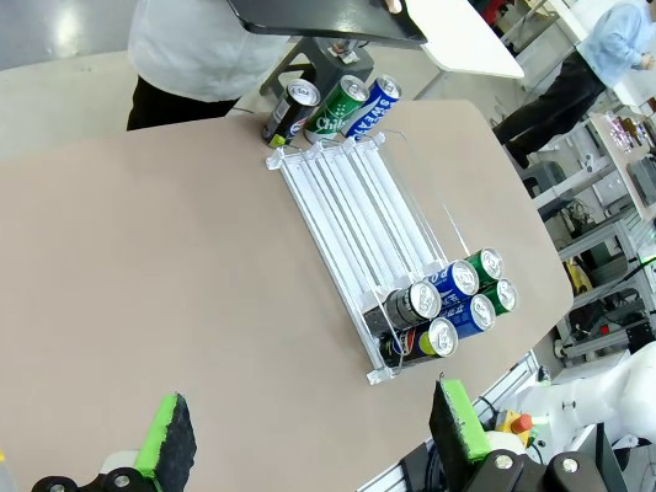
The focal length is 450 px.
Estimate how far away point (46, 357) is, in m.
0.465
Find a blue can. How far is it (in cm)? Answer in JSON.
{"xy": [383, 92], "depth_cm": 68.2}
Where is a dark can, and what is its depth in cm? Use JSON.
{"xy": [410, 305], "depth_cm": 54.8}
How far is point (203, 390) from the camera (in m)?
0.529
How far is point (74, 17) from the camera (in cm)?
172.8
